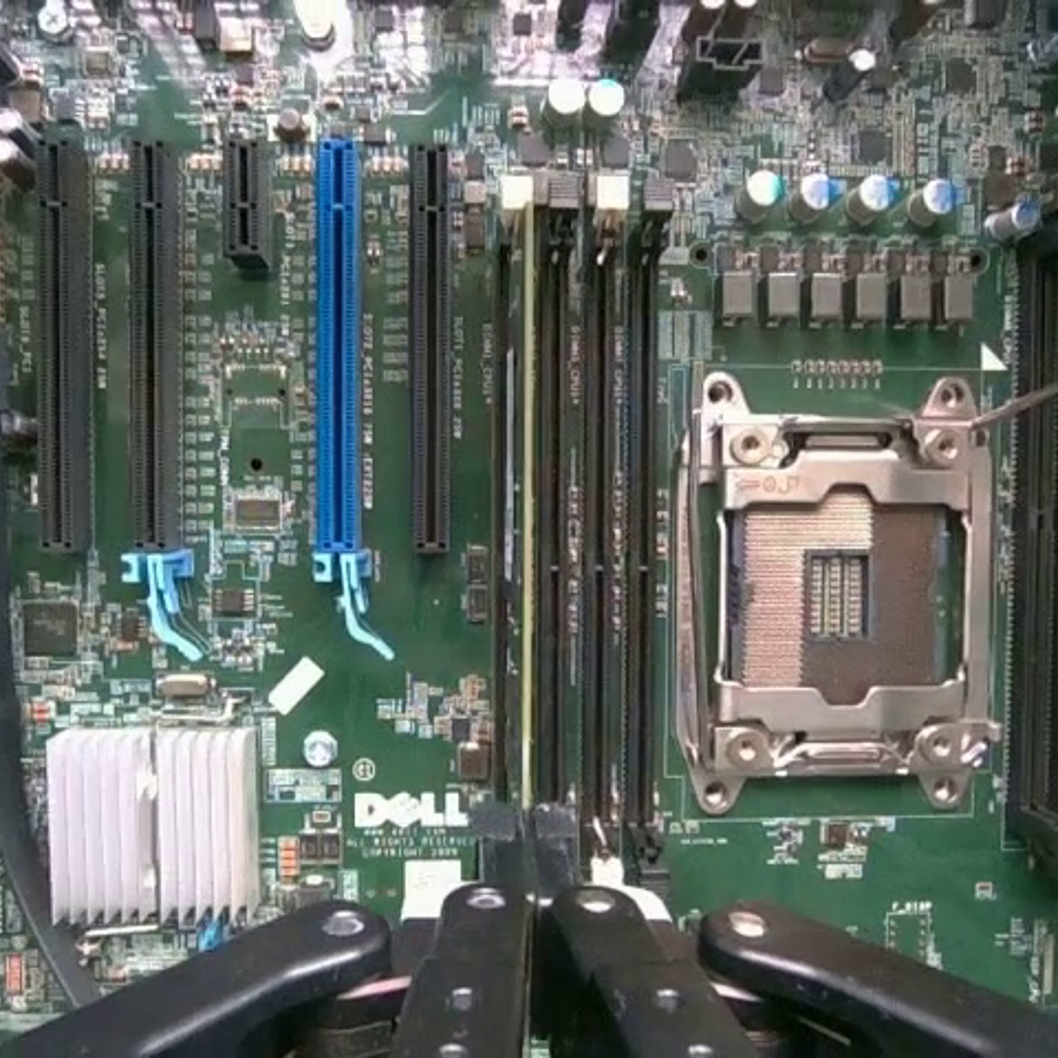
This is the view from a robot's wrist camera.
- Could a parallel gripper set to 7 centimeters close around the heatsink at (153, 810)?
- Yes
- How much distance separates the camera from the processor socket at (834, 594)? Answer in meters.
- 0.203 meters
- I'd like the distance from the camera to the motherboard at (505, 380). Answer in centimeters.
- 19.9 centimeters
